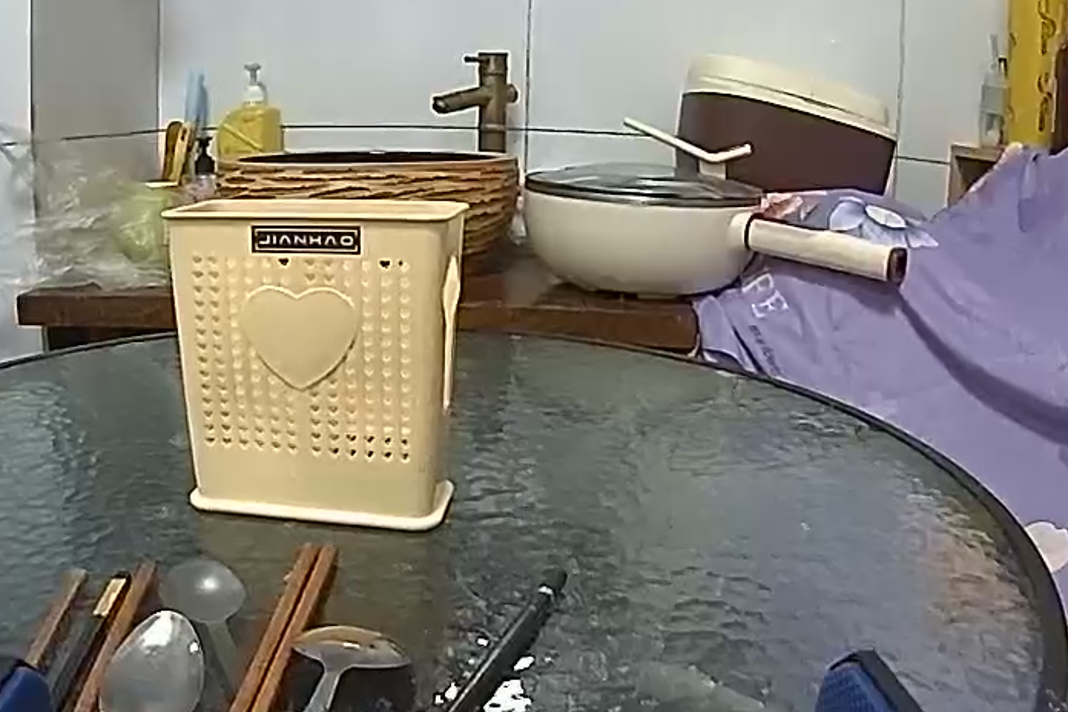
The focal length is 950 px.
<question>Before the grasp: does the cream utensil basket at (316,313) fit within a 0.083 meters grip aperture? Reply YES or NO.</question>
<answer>NO.</answer>
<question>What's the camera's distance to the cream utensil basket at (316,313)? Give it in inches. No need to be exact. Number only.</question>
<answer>18</answer>
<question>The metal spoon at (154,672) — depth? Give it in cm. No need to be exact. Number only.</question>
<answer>31</answer>
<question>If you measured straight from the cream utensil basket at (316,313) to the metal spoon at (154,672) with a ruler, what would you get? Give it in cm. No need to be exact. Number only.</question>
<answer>20</answer>
